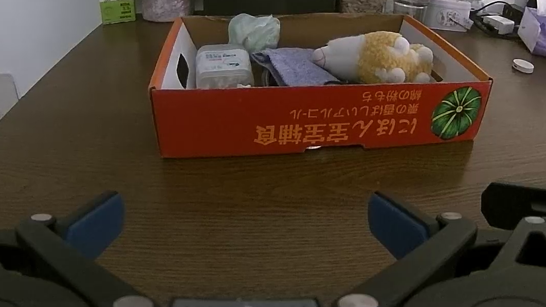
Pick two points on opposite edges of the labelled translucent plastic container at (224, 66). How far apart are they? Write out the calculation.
Actual span ≈ 6.1 cm
Edges: (196, 67), (250, 65)
Span in the image = √((250 − 196)² + (67 − 65)²) = 54 px
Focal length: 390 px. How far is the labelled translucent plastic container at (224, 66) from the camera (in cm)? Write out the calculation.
Depth = focal length × actual span / span in the image = 390 × 6.1 / 54 = 44.1 cm
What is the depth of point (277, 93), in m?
0.318
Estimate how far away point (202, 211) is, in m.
0.295
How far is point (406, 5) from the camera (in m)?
0.678
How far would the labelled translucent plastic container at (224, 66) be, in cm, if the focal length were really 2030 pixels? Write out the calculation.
Depth = focal length × actual span / span in the image = 2030 × 6.1 / 54 = 229.3 cm
